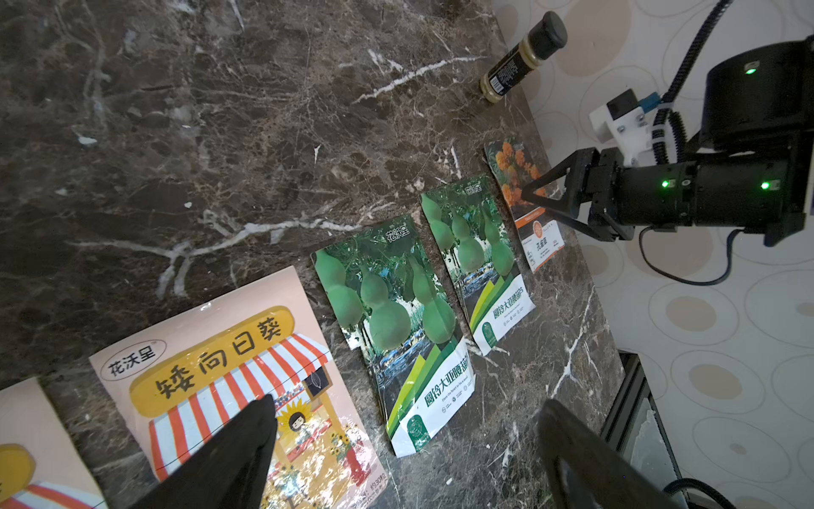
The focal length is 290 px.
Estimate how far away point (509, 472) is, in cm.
29.6
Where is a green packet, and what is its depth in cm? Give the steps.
Location: (394, 313)
Edges: (359, 233), (443, 425)
Span in the image = sqrt((443 - 359)^2 + (425 - 233)^2) = 210 px
True span: about 17.4 cm
Depth = focal length * true span / span in the image = 290 * 17.4 / 210 = 24.0 cm
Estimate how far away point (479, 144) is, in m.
0.378
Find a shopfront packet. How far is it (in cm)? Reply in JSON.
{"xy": [244, 347], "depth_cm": 18.3}
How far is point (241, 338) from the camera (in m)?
0.182
